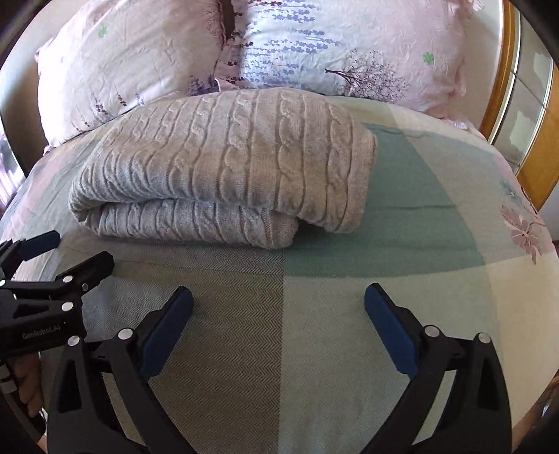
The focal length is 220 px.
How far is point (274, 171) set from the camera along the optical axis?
0.307ft

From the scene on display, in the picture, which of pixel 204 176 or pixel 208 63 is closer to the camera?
pixel 204 176

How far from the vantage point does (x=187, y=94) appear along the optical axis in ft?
0.973

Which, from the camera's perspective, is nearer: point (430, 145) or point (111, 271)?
point (111, 271)

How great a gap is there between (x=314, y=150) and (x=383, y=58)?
286mm

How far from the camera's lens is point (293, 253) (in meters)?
0.125

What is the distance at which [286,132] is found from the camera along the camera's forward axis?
9.9 cm

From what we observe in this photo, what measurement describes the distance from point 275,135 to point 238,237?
56mm

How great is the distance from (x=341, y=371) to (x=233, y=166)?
0.368ft

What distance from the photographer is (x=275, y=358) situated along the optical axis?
92 mm

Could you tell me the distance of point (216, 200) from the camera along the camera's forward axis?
10.2cm

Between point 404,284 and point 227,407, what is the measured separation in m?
0.119

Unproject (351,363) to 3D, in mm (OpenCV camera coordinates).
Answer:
(38, 69, 87)

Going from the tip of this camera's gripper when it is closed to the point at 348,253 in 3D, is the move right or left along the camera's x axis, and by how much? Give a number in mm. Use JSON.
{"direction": "right", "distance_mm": 41}

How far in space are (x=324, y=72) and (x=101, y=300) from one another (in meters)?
0.389

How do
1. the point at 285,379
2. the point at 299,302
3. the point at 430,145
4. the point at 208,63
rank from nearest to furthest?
the point at 285,379
the point at 299,302
the point at 430,145
the point at 208,63

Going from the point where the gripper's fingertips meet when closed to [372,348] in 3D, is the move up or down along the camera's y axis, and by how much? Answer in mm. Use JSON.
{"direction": "down", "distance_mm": 26}

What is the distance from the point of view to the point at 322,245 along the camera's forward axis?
0.127m

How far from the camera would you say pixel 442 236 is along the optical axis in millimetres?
124

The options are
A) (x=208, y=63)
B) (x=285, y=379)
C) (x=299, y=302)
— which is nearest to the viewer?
(x=285, y=379)

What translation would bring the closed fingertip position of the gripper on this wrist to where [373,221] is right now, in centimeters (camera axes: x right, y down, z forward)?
(6.4, -4.0, 0.6)

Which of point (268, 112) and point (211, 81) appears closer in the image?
point (268, 112)

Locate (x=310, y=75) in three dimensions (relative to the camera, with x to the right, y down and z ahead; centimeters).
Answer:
(5.3, -23.7, 27.5)

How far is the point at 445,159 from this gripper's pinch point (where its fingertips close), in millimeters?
228

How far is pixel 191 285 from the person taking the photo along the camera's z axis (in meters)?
0.116

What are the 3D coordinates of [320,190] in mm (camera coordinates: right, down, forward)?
(20, -16, 96)

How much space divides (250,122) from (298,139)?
0.027 m
